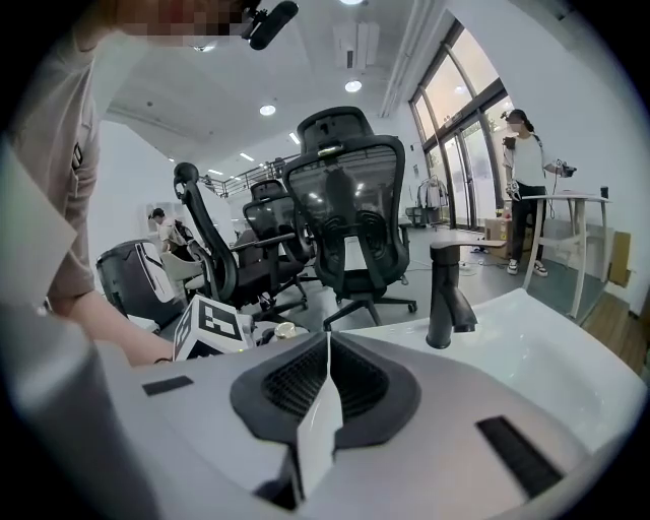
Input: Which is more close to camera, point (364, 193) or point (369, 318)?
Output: Point (364, 193) is closer.
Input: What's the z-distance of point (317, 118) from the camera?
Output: Somewhere near 462 mm.
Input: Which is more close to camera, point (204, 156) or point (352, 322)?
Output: Going with point (352, 322).
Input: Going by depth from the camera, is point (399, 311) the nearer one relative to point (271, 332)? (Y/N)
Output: N
